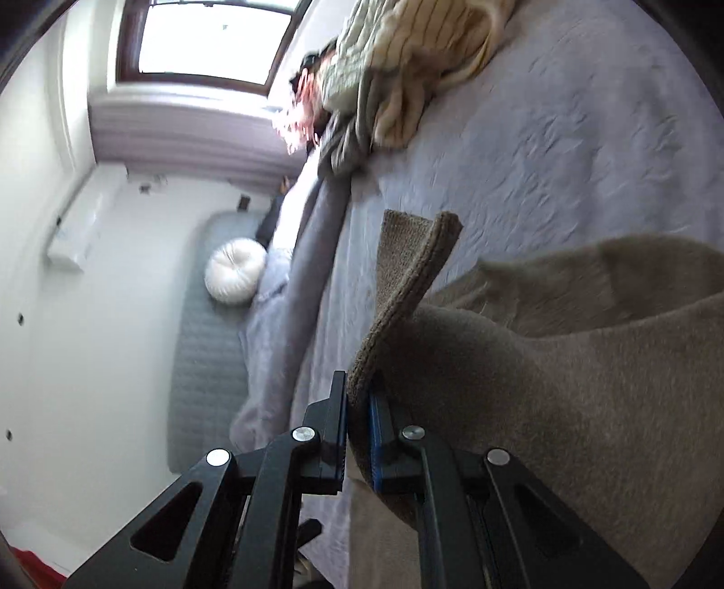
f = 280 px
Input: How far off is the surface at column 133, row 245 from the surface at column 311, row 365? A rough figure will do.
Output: 179 cm
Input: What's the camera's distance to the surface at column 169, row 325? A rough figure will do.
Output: Roughly 150 cm from the viewpoint.
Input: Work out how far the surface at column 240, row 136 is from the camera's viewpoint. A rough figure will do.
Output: Roughly 150 cm.
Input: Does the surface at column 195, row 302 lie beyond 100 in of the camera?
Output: No.
